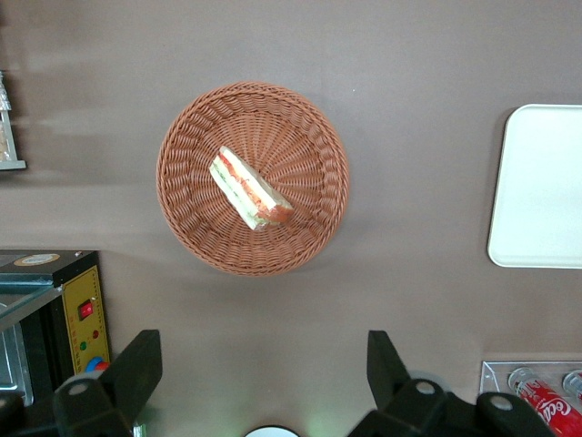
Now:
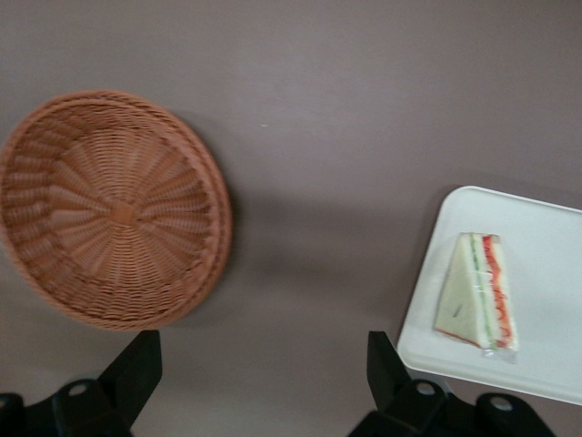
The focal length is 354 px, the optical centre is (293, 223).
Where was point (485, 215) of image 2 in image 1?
[543, 127]
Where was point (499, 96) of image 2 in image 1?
[541, 27]
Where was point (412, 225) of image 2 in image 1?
[484, 148]
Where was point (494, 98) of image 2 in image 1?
[537, 31]
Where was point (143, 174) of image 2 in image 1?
[265, 146]
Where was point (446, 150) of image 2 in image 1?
[504, 81]
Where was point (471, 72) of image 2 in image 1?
[515, 13]
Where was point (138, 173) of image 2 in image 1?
[261, 146]
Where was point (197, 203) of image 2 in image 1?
[312, 161]
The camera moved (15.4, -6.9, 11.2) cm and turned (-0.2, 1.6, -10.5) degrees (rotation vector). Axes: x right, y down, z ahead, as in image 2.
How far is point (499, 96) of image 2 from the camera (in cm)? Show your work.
Same point in image 1: (541, 27)
Lens distortion: small
Without the rotation = (541, 27) rotated by (0.2, -1.6, 10.5) degrees = (558, 76)
Disparity in x = 558 - 499 = 59 px
Pixels from centre = 558 - 293 = 265 px
Depth = (focal length * move right - pixels from centre * move ahead) / disparity = (354 * 15.4 - 265 * 11.2) / 59 = (5451.6 - 2968) / 59 = 2483.6 / 59 = 42.1 cm
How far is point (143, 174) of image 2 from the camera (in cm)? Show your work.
Same point in image 1: (265, 146)
Lens distortion: small
Without the rotation = (265, 146) rotated by (0.2, -1.6, 10.5) degrees = (270, 140)
Disparity in x = 270 - 143 = 127 px
Pixels from centre = 270 - 293 = -23 px
Depth = (focal length * move right - pixels from centre * move ahead) / disparity = (354 * 15.4 - (-23) * 11.2) / 127 = (5451.6 - (-257.6)) / 127 = 5709.2 / 127 = 45.0 cm
